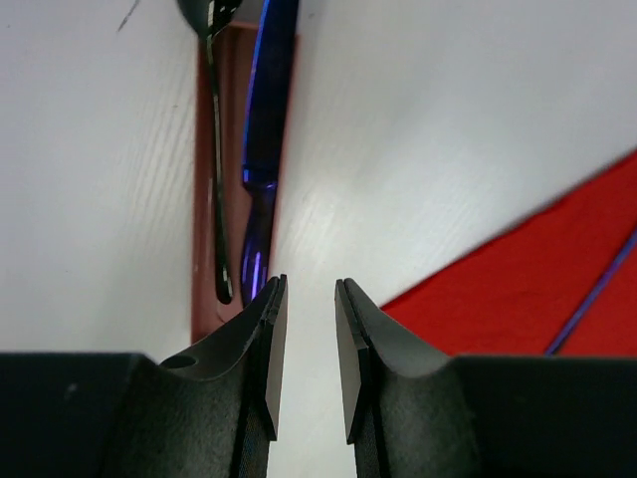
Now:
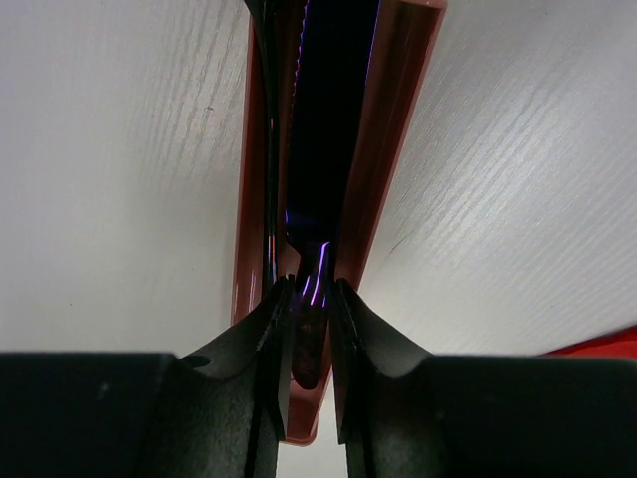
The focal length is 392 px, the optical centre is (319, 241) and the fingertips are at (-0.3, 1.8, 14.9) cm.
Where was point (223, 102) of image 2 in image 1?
[184, 100]
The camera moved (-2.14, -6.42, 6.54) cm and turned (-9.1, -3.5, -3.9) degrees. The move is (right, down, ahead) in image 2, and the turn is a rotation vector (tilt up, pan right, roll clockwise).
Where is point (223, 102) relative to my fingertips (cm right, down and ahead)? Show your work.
Same point in image 1: (184, 100)
Lens distortion: small
Without the rotation = (184, 100) rotated by (9.1, 3.5, 3.9) degrees = (214, 19)
Parallax in y = 19 − 102 = -83 px
Pixels from centre = 19 − 241 = -222 px
Depth = (focal length × move down − pixels from centre × move ahead) ÷ parallax = (392 × (-6.42) − (-222) × 6.54) ÷ (-83) = (-2516.64 − (-1451.88)) ÷ (-83) = -1064.76 ÷ (-83) = 12.8 cm
Right of the camera = (x − centre x) × depth ÷ focal length = (223 − 319) × 12.8 ÷ 392 = -3.1 cm
Down from the camera = (y − centre y) × depth ÷ focal length = (102 − 241) × 12.8 ÷ 392 = -4.5 cm
Offset = (right, down, depth) − fingertips = (-3.1, -4.5, 12.8) − (-0.3, 1.8, 14.9) = (-2.8, -6.3, -2.1) cm
Between the fingers? no
